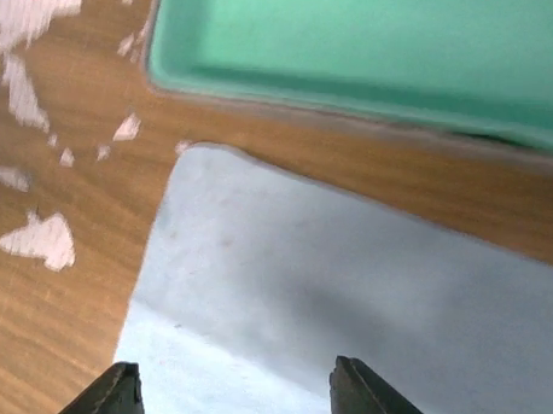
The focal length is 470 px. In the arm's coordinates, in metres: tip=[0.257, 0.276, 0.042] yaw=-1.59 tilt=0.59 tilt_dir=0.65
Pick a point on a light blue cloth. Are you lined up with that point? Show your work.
Light blue cloth: at (277, 272)
Where the gripper would land: (289, 343)
Error right in the picture ≈ -0.003 m
Error up in the picture ≈ 0.020 m
Picture right, in the arm's axes = (cos(yaw), sin(yaw)) = (cos(-1.59), sin(-1.59)) = (-0.019, -1.000)
Picture up, in the arm's axes = (-sin(yaw), cos(yaw)) = (1.000, -0.019)
Move = error right × picture right + error up × picture up = -0.003 × (-0.019, -1.000) + 0.020 × (1.000, -0.019) = (0.020, 0.003) m
Target = tip + move = (0.257, 0.276) + (0.020, 0.003) = (0.277, 0.279) m
Distance to move = √(0.020² + 0.003²) = 0.02022 m
Lined up (within 0.02 m)? 0.02022 ≥ 0.02, so no
